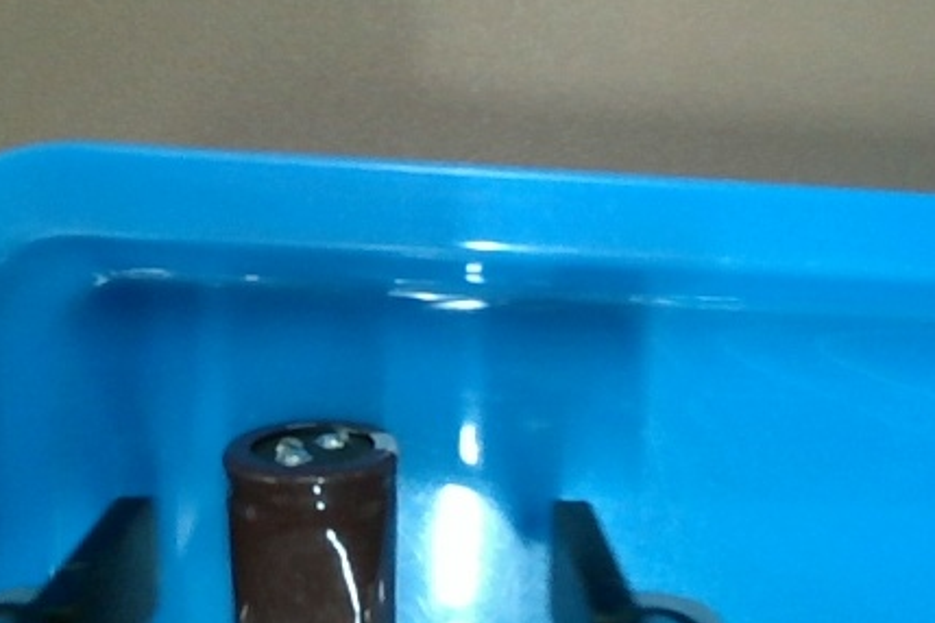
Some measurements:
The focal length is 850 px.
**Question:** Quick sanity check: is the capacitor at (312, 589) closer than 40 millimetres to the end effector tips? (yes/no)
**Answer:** yes

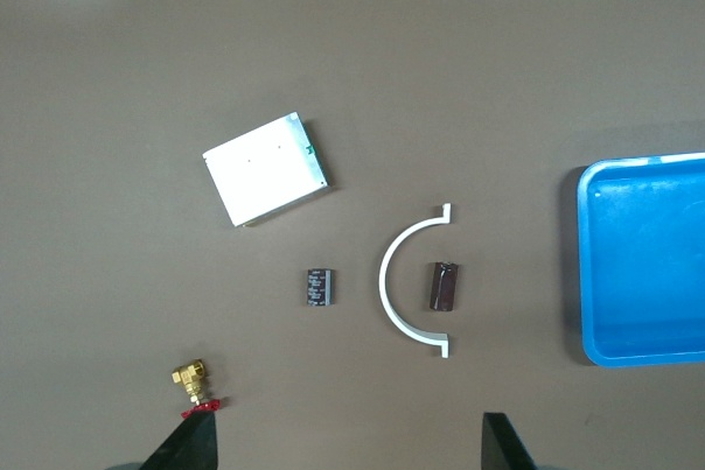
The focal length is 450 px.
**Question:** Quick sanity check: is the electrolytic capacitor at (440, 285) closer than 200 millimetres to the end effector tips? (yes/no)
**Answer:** no

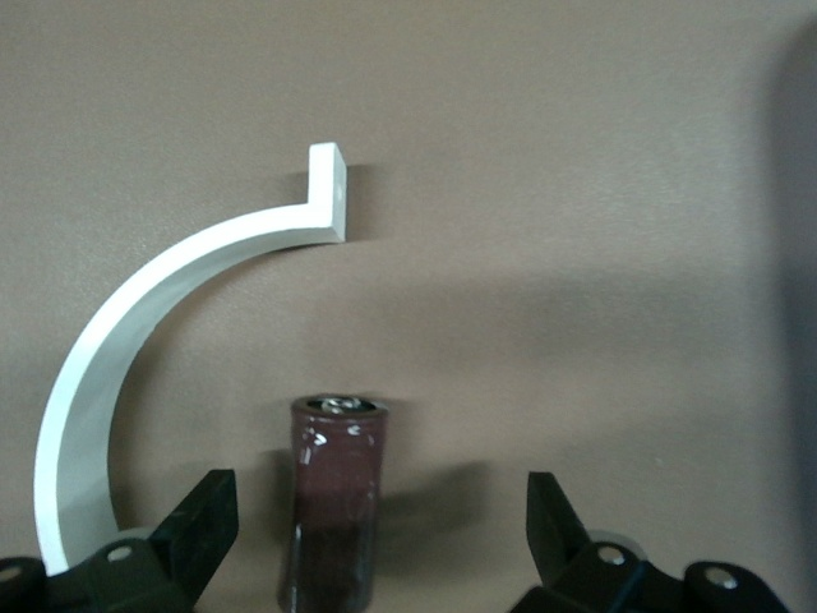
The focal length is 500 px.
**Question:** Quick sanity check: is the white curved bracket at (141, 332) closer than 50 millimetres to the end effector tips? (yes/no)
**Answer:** no

